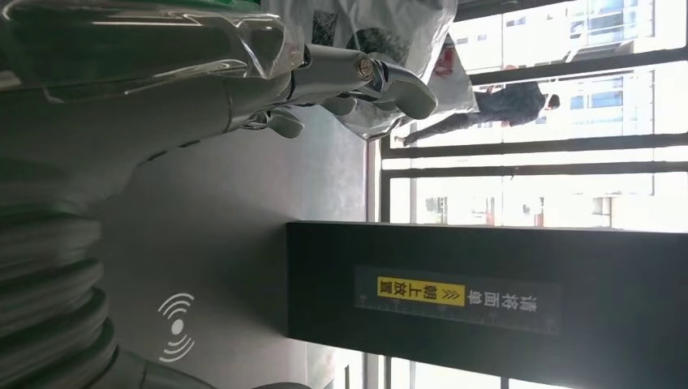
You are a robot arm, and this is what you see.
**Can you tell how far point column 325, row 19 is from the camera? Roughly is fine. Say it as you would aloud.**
two hundred thirty-one millimetres

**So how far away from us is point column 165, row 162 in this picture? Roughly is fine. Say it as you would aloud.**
two hundred seventy-eight millimetres

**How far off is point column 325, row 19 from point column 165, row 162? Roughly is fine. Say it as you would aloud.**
one hundred sixty-six millimetres

